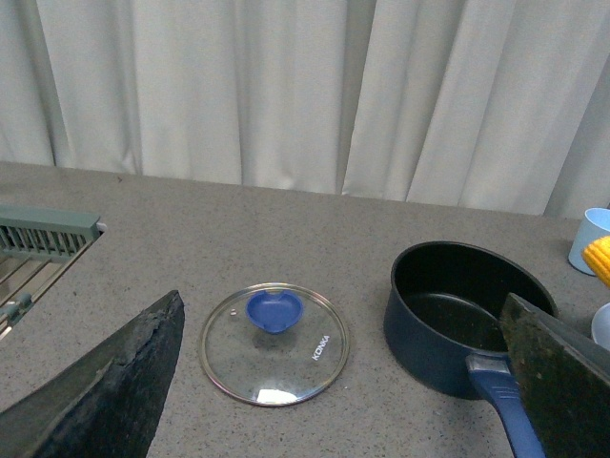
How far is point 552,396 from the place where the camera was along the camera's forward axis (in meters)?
0.081

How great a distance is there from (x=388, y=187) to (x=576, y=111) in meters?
0.329

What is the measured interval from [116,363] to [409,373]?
0.395 m

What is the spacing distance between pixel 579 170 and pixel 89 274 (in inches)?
33.25

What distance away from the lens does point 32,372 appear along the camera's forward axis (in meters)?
0.391

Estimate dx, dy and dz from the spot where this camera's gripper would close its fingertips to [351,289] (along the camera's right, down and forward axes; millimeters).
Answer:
(54, 56, 421)

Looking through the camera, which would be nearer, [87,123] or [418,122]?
[418,122]

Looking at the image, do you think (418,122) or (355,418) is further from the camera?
(418,122)

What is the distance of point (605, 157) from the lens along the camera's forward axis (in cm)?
67.8

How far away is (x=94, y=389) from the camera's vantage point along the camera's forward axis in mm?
65

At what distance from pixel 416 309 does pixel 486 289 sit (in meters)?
0.091

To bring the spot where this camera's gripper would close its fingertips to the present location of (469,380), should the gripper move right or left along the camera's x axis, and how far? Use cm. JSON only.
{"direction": "right", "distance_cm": 15.0}

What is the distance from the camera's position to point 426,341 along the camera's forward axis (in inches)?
14.45

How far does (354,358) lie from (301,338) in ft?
0.210

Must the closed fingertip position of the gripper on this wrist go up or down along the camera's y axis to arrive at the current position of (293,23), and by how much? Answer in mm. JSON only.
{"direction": "up", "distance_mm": 350}

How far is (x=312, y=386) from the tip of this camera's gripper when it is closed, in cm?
32.1

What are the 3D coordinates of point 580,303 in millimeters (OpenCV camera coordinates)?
(391, 97, 534)

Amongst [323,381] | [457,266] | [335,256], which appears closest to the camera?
[323,381]

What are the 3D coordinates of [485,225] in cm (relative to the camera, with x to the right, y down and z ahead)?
(33.0, -1.8, 69.1)

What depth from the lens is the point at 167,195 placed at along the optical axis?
0.708 m

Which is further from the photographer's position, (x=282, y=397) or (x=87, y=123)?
(x=87, y=123)

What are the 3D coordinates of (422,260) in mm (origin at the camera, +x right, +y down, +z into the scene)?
(147, 31, 475)

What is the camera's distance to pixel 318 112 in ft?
2.157

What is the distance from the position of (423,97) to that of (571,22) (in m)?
0.226

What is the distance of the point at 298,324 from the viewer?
46.1 centimetres

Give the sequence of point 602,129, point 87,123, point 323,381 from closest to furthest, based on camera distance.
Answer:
point 323,381, point 602,129, point 87,123

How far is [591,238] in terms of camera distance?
565 millimetres
